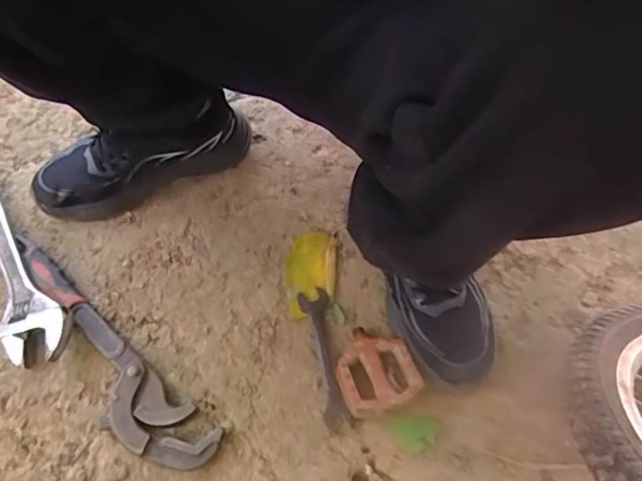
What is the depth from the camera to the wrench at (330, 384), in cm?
55.4
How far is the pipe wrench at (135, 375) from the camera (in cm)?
53.1
